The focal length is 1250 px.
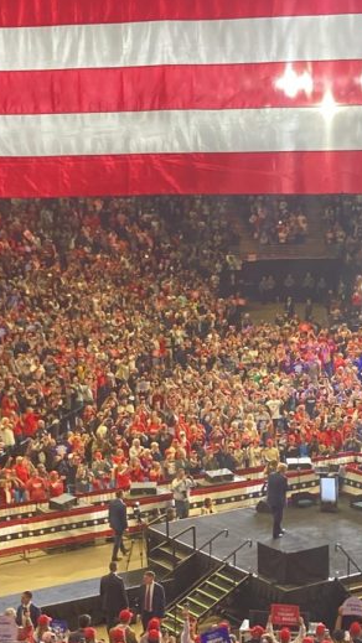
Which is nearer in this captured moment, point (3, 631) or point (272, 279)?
point (3, 631)

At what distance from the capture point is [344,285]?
134ft

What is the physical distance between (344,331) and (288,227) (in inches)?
326

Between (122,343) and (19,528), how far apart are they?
8478mm

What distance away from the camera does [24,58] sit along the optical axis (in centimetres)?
874

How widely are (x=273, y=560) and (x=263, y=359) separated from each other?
12.7m

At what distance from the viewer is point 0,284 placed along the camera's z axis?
109 feet

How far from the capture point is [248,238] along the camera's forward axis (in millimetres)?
42025

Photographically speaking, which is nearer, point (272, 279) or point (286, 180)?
point (286, 180)

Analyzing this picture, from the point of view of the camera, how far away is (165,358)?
1227 inches

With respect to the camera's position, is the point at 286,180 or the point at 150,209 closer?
the point at 286,180

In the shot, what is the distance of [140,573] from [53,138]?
46.2ft

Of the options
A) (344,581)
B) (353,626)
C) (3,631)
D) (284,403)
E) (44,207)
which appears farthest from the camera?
(44,207)

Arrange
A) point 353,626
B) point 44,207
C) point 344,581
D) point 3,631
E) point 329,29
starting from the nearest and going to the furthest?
point 329,29, point 3,631, point 353,626, point 344,581, point 44,207

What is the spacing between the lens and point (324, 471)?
24751mm

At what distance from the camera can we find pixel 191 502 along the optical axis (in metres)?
24.8

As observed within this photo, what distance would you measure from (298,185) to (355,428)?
64.7 ft

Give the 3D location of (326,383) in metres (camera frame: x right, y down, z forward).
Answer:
(3.56, 1.51, 30.38)

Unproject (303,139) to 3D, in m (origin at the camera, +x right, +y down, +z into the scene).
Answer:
(0.82, -1.21, 8.48)

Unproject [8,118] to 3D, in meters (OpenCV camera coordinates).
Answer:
(-1.16, -1.36, 8.75)

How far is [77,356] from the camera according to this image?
2976 centimetres

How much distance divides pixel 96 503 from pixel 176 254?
16.2 meters

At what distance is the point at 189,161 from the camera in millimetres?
8620
